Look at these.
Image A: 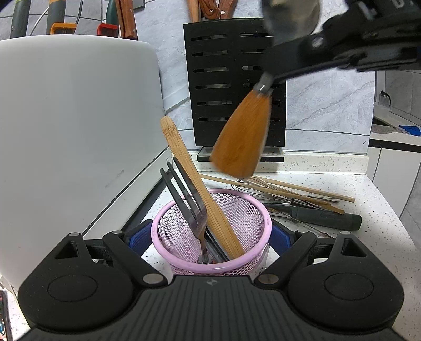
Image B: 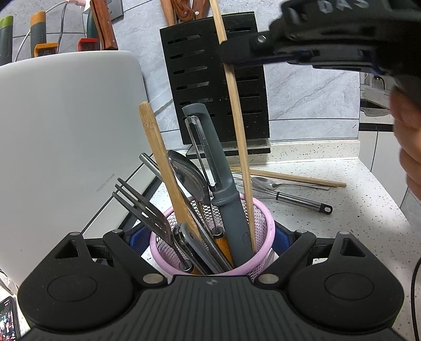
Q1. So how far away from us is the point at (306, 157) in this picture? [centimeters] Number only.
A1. 37.3

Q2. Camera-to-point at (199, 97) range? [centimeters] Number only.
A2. 31.5

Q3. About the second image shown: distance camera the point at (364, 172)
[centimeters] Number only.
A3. 30.0

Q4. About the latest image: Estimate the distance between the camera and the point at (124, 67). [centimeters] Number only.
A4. 27.7

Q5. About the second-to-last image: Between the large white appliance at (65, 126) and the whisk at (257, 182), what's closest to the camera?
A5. large white appliance

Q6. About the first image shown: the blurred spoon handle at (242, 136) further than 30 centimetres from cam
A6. no

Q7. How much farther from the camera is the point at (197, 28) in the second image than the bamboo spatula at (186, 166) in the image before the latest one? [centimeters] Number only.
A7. 12.0

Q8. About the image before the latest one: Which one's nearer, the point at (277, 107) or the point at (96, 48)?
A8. point at (96, 48)

